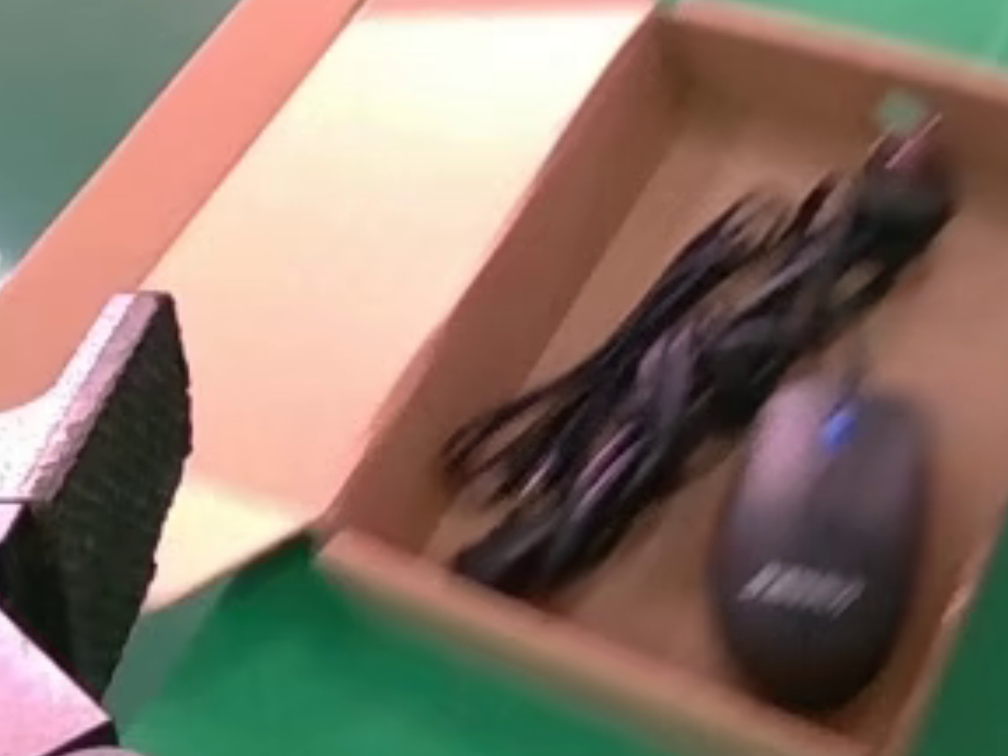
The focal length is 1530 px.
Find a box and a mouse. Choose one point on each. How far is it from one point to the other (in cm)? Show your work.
Box: at (407, 187), depth ≈ 56.0 cm
Mouse: at (820, 537), depth ≈ 42.0 cm
Offset in the image plane ≈ 16.6 cm
Depth offset = 56.0 - 42.0 = 14.0 cm
Straight-line distance = √(offset in the image plane² + depth offset²) = √(16.6² + 14.0²) = 21.7 cm
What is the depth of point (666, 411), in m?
0.495
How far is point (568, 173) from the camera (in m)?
0.537
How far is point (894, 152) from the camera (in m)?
0.523
